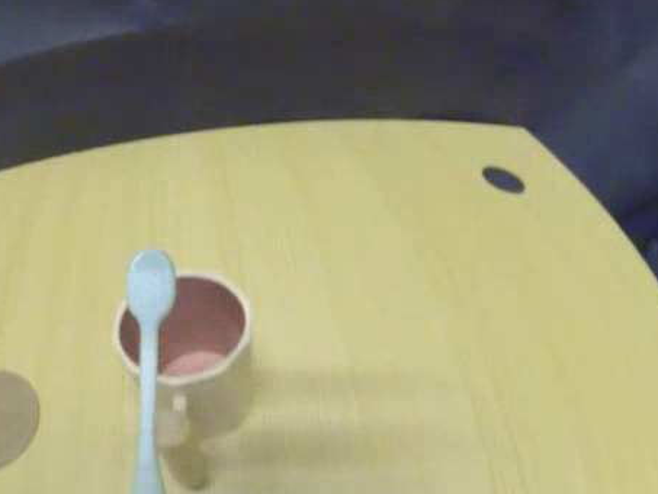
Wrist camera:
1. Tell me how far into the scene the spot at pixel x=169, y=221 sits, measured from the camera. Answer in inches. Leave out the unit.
18.5
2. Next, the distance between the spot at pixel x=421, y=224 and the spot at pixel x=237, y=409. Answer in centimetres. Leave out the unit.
30.3
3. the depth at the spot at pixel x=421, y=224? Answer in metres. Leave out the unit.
0.495
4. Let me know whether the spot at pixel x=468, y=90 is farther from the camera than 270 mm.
Yes.
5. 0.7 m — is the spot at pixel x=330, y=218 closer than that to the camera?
Yes.
